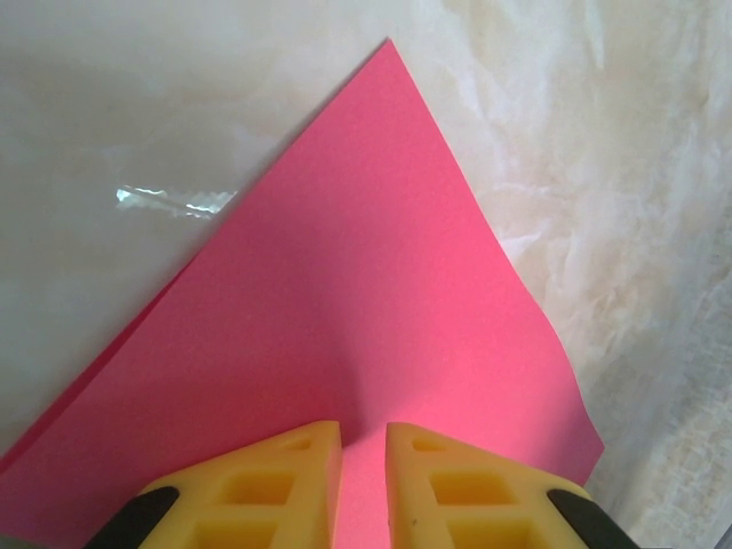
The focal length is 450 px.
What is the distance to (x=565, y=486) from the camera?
0.07 m

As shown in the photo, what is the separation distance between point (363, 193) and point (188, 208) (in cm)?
3.2

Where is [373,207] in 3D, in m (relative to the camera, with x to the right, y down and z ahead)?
(0.003, -0.014, 0.087)

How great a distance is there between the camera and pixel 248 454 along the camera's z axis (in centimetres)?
7.4

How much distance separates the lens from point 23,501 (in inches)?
2.40

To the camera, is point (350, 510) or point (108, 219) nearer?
point (108, 219)

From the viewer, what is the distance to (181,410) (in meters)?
0.07

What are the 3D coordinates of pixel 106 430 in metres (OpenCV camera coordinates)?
(-0.037, 0.023, 0.066)

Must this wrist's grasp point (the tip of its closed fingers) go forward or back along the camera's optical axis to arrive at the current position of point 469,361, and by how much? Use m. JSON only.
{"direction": "forward", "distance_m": 0.025}

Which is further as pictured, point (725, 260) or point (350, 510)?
point (725, 260)

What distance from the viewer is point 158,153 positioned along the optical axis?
0.206 feet

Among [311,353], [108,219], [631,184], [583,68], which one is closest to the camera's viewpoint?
[108,219]

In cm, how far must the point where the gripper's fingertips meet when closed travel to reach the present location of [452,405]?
3.4

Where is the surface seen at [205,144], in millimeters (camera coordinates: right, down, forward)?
(-23, -20, 66)

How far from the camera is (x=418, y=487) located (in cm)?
6.4

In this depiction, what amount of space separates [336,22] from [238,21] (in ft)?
0.06

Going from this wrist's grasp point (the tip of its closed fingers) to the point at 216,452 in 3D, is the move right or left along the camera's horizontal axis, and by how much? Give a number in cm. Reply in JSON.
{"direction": "left", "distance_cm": 2.6}

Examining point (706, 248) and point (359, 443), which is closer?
point (359, 443)

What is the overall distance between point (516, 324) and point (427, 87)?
71 mm

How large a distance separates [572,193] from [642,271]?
69 mm

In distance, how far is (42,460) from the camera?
62 mm

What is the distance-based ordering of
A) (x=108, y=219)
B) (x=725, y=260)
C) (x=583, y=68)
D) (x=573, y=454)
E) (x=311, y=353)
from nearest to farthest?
(x=108, y=219) → (x=311, y=353) → (x=583, y=68) → (x=573, y=454) → (x=725, y=260)

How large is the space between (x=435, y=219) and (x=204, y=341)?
54 millimetres

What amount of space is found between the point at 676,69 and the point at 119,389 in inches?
7.50

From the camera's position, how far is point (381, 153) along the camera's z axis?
0.09 metres

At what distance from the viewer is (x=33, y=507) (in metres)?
0.06

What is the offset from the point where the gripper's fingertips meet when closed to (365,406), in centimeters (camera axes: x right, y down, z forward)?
(0.1, -0.6, 0.5)
